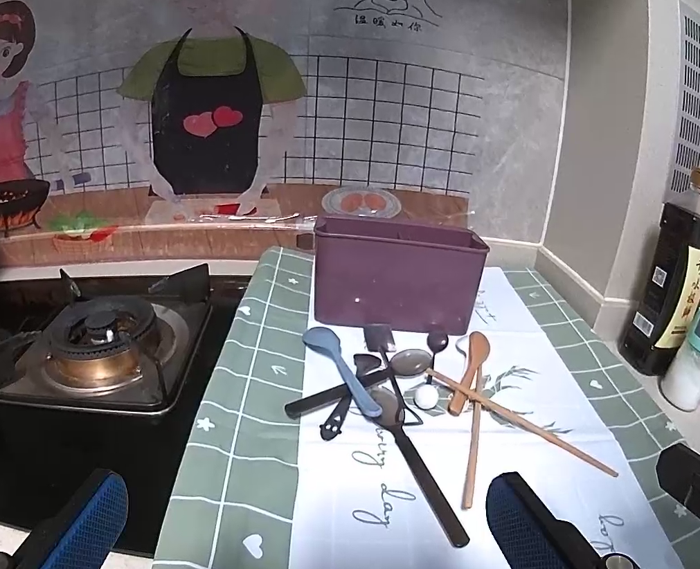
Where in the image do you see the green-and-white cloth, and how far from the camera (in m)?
(235,502), 0.234 m

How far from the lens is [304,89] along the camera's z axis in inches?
22.00

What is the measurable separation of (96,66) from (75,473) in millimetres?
569

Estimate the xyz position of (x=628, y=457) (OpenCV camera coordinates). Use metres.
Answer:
(0.265, 0.147, 0.310)

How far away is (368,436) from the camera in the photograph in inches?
12.64

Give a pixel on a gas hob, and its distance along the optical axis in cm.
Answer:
[96, 349], 33.5 cm

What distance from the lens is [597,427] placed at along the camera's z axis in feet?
1.15

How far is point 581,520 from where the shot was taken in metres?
0.25

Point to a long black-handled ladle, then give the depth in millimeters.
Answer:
[421,471], 289 millimeters

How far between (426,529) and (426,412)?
0.12 metres

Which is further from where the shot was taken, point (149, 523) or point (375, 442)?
point (375, 442)

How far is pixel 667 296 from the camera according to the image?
410 mm

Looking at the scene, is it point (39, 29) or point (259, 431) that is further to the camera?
point (39, 29)

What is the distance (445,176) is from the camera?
62.8 cm

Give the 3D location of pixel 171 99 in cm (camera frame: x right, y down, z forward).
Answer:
(-24.8, -27.9, 54.1)

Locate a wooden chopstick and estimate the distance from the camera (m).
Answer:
(546, 434), 0.331 m

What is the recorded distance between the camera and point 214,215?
622mm

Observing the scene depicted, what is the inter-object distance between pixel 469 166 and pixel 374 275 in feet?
0.96

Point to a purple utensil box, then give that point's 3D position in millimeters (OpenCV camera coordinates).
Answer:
(399, 280), at (53, -5, 455)

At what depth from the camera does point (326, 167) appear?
0.61 meters

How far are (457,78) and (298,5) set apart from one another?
0.25 meters

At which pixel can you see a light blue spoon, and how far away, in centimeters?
(345,367), 39.6 centimeters

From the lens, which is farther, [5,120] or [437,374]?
[5,120]
